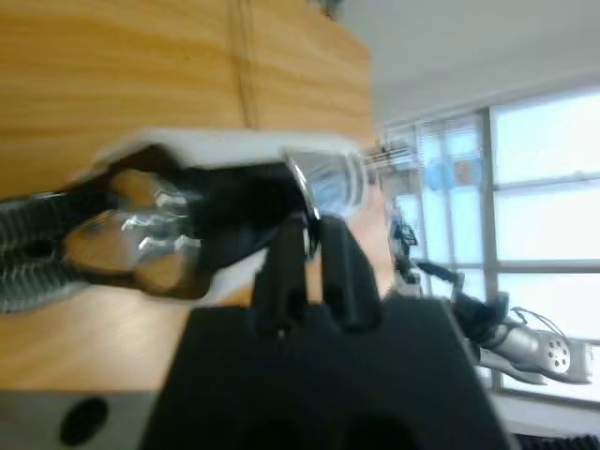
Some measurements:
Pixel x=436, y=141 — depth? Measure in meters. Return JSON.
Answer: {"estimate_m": 2.138}
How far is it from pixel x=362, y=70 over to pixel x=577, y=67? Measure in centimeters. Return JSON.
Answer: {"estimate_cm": 167.6}
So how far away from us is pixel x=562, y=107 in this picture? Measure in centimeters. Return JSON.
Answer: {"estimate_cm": 175.7}
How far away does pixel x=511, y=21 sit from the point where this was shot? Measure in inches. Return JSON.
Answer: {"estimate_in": 61.1}
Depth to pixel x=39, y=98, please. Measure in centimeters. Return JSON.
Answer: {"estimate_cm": 22.9}
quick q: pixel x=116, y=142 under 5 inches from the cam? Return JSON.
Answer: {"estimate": false}
